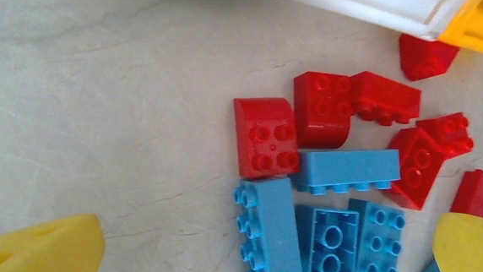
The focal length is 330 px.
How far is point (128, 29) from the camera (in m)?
0.188
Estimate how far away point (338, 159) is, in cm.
19.2
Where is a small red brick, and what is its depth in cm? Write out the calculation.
Position in the image: (426, 57)
Endpoints: (399, 55), (449, 66)
Size in the image = sqrt((449 - 399)**2 + (66 - 55)**2) = 51 px
Physical size ~ 3.7 cm
Depth = focal length * physical size / size in the image = 330 * 3.7 / 51 = 23.9 cm
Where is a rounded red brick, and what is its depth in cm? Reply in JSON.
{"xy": [263, 136], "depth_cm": 18.6}
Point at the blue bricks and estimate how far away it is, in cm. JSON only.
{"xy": [325, 247], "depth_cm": 19.6}
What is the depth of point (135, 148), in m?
0.180
